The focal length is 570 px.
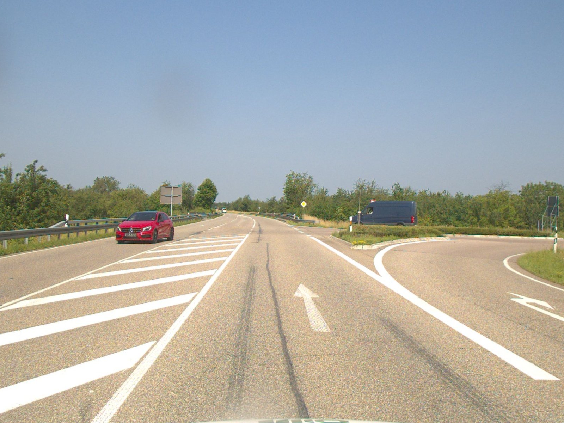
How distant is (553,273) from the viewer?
54.0ft

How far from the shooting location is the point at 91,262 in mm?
16770

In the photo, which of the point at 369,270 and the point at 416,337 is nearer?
the point at 416,337

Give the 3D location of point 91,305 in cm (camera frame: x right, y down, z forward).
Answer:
(-310, 146, 924)

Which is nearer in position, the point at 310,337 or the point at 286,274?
the point at 310,337

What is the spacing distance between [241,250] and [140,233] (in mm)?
6244

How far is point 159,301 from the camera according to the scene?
9634 mm

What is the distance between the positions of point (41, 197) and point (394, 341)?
32660mm

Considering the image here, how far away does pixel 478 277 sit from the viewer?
15.2m

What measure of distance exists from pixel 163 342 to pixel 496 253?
22.2 metres

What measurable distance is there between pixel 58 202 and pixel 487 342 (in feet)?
106

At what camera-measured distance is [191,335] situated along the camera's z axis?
7.13 metres

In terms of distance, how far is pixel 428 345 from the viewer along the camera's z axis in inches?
271

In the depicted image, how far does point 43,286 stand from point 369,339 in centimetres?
726

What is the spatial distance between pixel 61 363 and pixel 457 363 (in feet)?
13.4

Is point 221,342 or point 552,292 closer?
point 221,342

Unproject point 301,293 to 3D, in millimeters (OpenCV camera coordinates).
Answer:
(380, 1507, 10994)

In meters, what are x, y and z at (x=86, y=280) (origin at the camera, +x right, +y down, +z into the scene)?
(-4.29, 1.44, 12.41)

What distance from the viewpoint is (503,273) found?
16830 millimetres

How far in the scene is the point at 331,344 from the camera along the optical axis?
673cm

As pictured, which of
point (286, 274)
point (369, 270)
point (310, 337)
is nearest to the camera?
point (310, 337)

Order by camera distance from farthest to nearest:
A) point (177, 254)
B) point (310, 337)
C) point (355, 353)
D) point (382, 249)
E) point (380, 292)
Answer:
point (382, 249), point (177, 254), point (380, 292), point (310, 337), point (355, 353)

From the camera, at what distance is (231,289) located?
11430 mm
